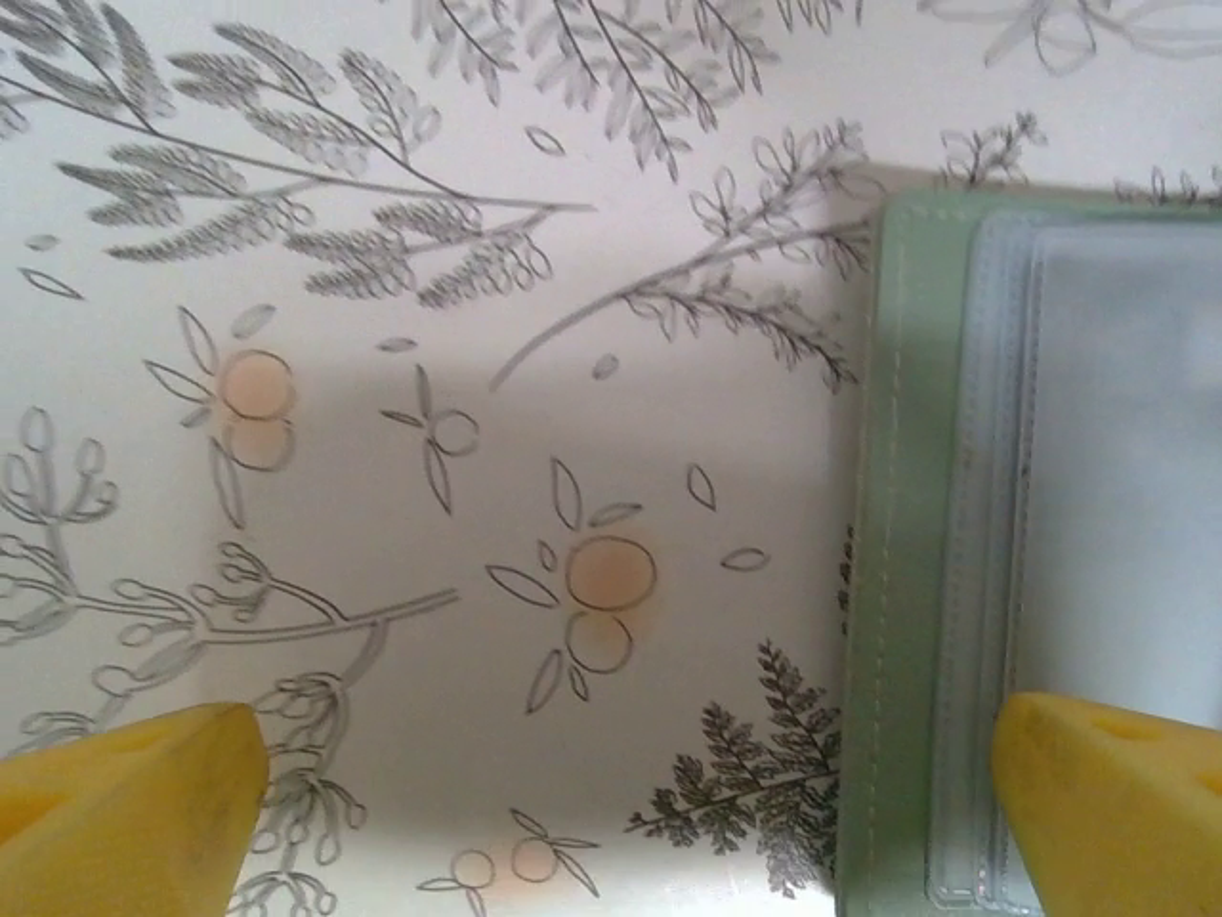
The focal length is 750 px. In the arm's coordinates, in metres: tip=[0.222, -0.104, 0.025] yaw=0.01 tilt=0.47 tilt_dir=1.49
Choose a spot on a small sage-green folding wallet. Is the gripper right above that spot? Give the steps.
Small sage-green folding wallet: at (1041, 453)
Where the gripper would land: (626, 698)
Gap right in the image: about 0.057 m
Gap up in the image: about 0.034 m
Image right, in the arm's axes = (cos(yaw), sin(yaw)) = (cos(0.01), sin(0.01)) = (1.000, 0.010)
Image up, in the arm's axes = (-sin(yaw), cos(yaw)) = (-0.010, 1.000)
Move = gap right * image right + gap up * image up = 0.057 * (1.000, 0.010) + 0.034 * (-0.010, 1.000) = (0.057, 0.035) m
Target = tip + move = (0.222, -0.104) + (0.057, 0.035) = (0.279, -0.069) m
Length of the move = sqrt(0.057^2 + 0.035^2) = 0.067 m
Lined up (within 0.02 m)? 0.067 >= 0.02, so no
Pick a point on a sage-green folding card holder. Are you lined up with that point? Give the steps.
Sage-green folding card holder: at (969, 262)
Where the gripper would land: (626, 698)
Gap right in the image: about 0.049 m
Gap up in the image: about 0.061 m
Image right, in the arm's axes = (cos(yaw), sin(yaw)) = (cos(0.01), sin(0.01)) = (1.000, 0.010)
Image up, in the arm's axes = (-sin(yaw), cos(yaw)) = (-0.010, 1.000)
Move = gap right * image right + gap up * image up = 0.049 * (1.000, 0.010) + 0.061 * (-0.010, 1.000) = (0.048, 0.061) m
Target = tip + move = (0.222, -0.104) + (0.048, 0.061) = (0.270, -0.043) m
Length of the move = sqrt(0.048^2 + 0.061^2) = 0.078 m
Lined up (within 0.02 m)? 0.078 >= 0.02, so no
